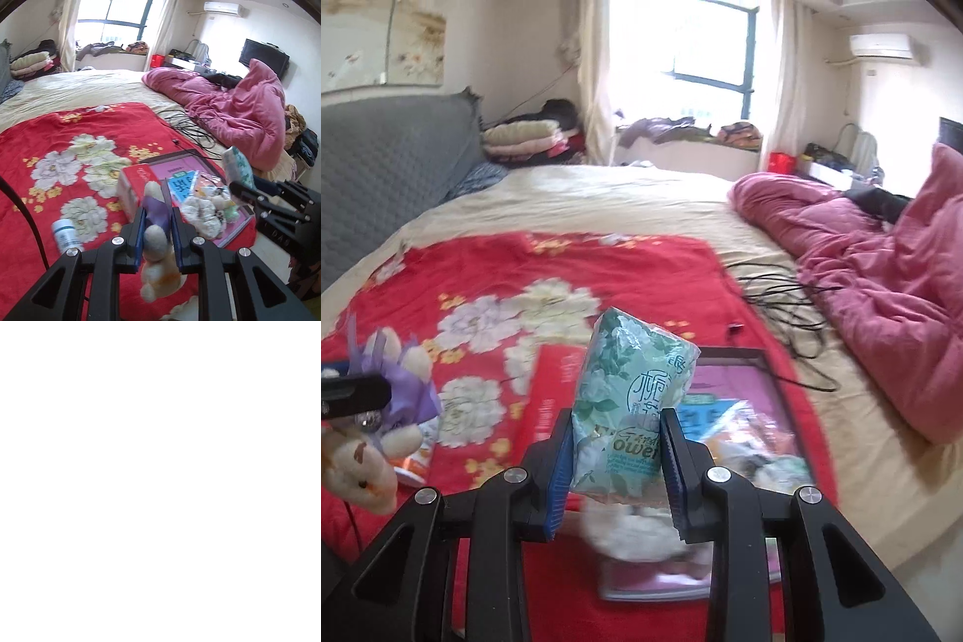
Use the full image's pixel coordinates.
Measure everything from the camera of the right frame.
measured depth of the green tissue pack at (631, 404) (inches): 4
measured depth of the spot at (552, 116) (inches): 80
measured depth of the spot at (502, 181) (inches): 54
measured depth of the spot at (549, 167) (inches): 63
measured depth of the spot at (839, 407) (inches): 15
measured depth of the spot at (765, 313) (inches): 22
